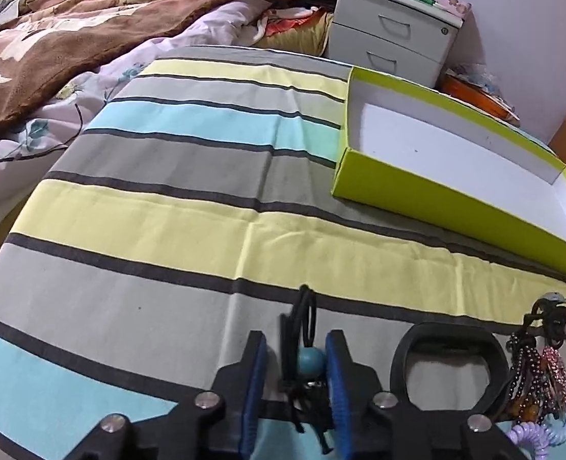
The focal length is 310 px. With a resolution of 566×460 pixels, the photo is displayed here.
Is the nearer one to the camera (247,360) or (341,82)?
(247,360)

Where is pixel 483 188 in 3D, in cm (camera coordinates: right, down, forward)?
(16.7, -3.9, 22.4)

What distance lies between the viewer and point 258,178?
18.7cm

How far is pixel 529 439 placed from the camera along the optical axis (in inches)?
3.63

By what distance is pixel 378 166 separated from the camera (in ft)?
0.529

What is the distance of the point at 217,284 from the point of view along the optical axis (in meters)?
0.140

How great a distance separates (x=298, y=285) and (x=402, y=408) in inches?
3.28

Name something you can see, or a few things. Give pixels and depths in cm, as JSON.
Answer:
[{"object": "striped cloth", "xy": [157, 225], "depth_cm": 15.6}, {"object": "teal bead", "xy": [307, 361], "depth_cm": 11.1}]

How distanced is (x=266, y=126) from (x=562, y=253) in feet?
0.808

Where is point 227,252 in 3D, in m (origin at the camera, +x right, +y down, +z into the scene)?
(-0.027, 0.011, 0.151)

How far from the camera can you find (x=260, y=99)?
25.1 cm

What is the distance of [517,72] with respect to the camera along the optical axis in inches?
37.54

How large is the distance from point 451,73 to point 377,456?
139.3 cm

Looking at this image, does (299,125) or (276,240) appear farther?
(299,125)

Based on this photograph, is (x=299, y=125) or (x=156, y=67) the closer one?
(x=299, y=125)

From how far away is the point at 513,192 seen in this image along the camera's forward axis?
235 mm

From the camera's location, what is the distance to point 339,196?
185mm

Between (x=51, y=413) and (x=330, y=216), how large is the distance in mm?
174
